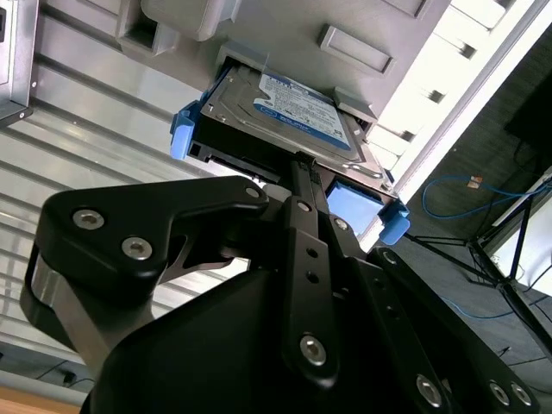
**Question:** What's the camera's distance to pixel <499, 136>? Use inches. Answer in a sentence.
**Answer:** From the lens, pixel <499, 136> is about 45.1 inches away.

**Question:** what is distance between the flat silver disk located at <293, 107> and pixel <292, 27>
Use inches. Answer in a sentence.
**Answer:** distance from the flat silver disk located at <293, 107> to pixel <292, 27> is roughly 3.5 inches

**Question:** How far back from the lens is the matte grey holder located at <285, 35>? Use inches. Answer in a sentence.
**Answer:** The matte grey holder located at <285, 35> sits 10.2 inches from the camera.

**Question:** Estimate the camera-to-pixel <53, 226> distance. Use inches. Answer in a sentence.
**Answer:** The depth of pixel <53, 226> is 2.7 inches.

